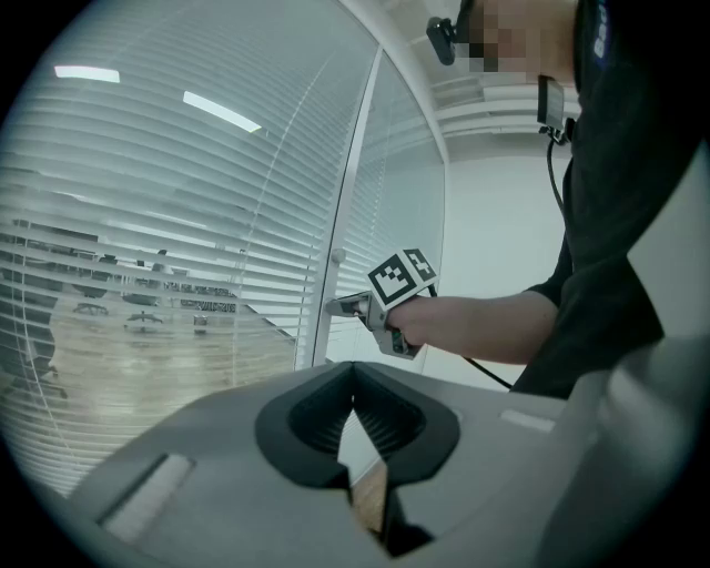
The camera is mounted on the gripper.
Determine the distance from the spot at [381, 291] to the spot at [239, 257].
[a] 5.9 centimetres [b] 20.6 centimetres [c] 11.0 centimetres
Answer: b
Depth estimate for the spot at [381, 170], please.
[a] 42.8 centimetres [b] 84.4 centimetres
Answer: a
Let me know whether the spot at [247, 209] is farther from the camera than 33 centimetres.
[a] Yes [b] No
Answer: b
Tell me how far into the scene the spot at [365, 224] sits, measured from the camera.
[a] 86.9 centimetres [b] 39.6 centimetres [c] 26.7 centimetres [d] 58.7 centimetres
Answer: b
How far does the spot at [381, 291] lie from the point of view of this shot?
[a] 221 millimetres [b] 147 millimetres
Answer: a
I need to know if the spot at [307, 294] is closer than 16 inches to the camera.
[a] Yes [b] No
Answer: a
